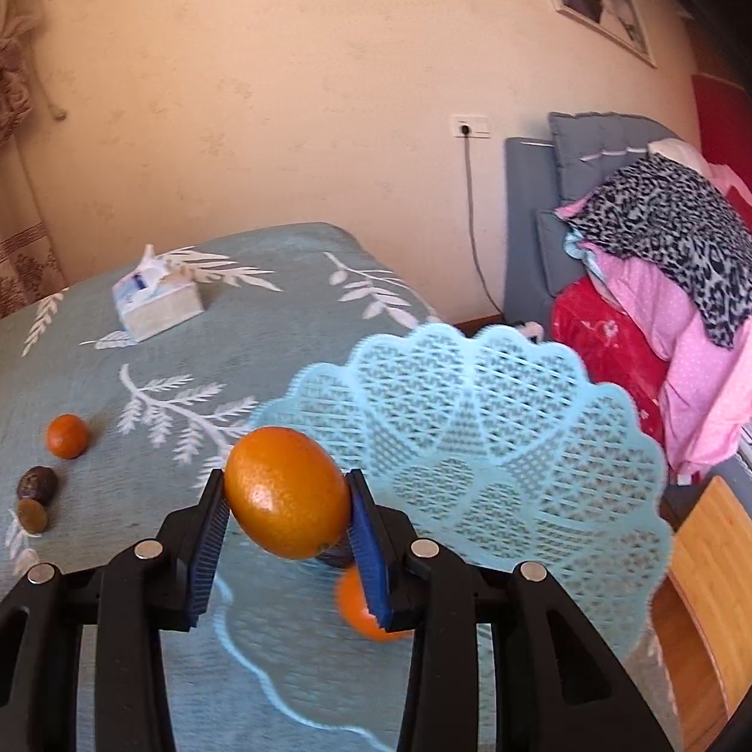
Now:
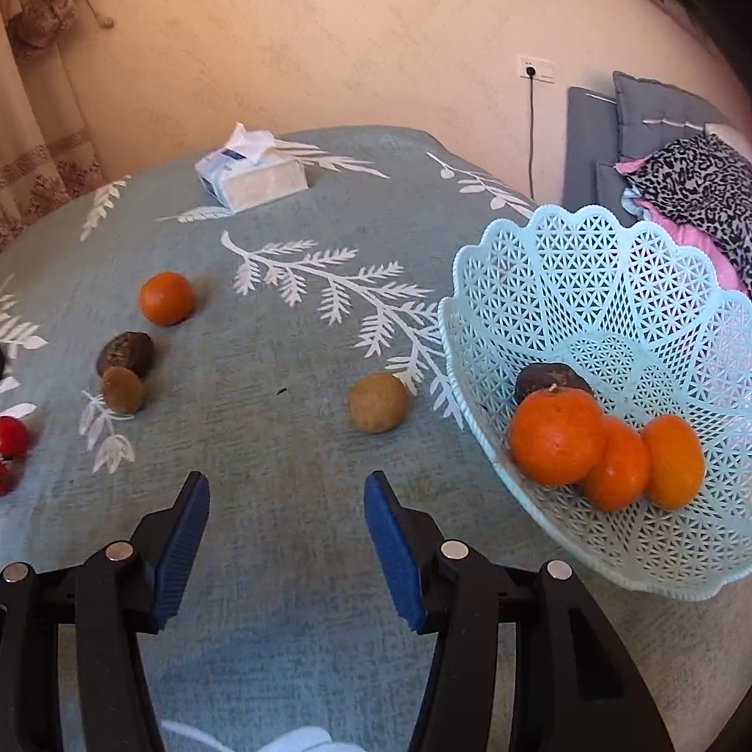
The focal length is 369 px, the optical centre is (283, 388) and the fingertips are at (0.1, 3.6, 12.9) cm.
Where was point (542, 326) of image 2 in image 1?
[365, 460]
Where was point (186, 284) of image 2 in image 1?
[82, 425]
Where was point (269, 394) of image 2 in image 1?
[125, 527]
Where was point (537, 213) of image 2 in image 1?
[364, 347]
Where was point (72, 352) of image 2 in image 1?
[5, 473]
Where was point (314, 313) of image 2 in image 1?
[170, 454]
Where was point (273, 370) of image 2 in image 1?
[131, 507]
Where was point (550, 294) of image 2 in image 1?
[378, 426]
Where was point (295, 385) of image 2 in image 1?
[143, 521]
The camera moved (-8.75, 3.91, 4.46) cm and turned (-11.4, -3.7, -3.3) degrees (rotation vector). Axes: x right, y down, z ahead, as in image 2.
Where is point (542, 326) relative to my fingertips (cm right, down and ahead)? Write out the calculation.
Same point in image 1: (365, 460)
Lens distortion: too large to triangulate
Depth ≈ 17.1 cm
Right of the camera ≈ 14.9 cm
Down from the camera ≈ -3.6 cm
Offset = (right, down, depth) - fingertips = (14.9, -3.6, 17.1) - (0.1, 3.6, 12.9) = (14.8, -7.2, 4.2) cm
Between the fingers? no
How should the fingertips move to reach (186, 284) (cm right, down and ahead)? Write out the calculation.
Same point in image 1: (82, 425)
Lens distortion: too large to triangulate
Depth ≈ 24.6 cm
Right of the camera ≈ -6.8 cm
Down from the camera ≈ -7.3 cm
Offset = (right, down, depth) - fingertips = (-6.8, -7.3, 24.6) - (0.1, 3.6, 12.9) = (-6.9, -10.9, 11.7) cm
Between the fingers? no
